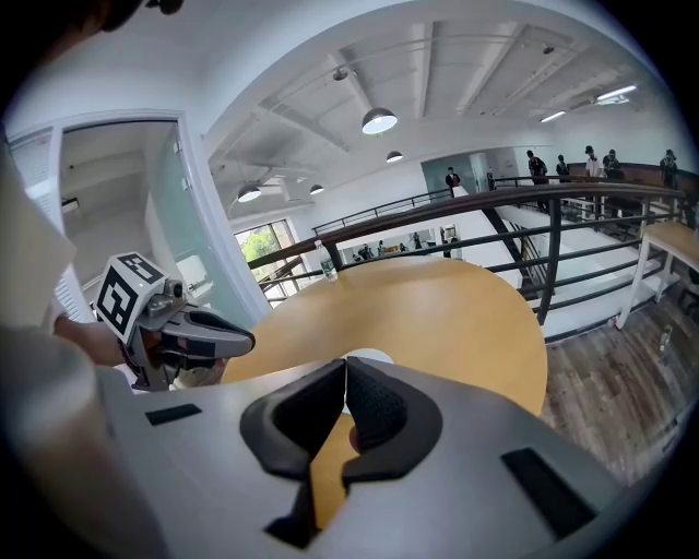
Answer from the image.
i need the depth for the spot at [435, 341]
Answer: approx. 13.2 inches
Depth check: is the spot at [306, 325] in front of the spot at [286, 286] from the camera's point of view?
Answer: yes
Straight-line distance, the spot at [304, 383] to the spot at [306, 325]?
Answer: approx. 21.0 inches
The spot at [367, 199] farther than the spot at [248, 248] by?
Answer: approx. 46.4 inches
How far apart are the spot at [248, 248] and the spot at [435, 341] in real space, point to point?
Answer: approx. 244.4 inches
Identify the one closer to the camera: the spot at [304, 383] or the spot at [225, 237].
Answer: the spot at [304, 383]
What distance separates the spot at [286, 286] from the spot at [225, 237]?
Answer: approx. 183.5 inches
